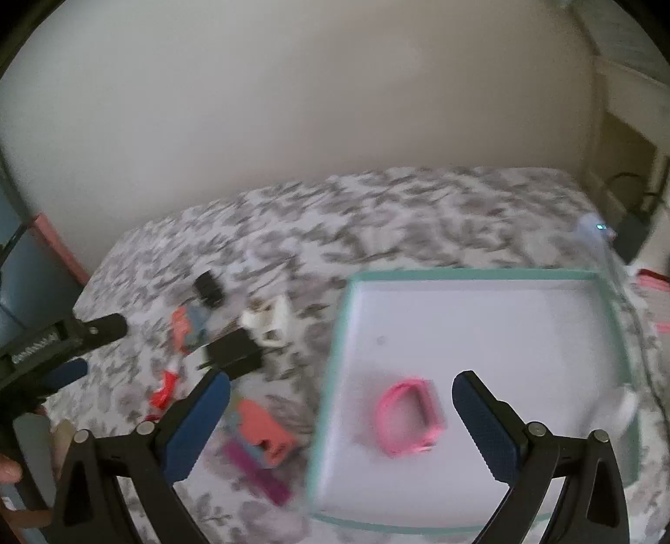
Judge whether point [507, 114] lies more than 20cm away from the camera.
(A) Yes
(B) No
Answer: A
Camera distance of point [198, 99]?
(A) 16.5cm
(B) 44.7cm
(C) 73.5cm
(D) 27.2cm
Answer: B
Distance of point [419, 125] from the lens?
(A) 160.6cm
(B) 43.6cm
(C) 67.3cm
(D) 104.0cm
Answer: B
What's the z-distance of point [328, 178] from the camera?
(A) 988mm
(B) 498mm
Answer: B
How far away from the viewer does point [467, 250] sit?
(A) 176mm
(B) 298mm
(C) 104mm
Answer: B
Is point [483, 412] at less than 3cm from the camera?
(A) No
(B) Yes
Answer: A
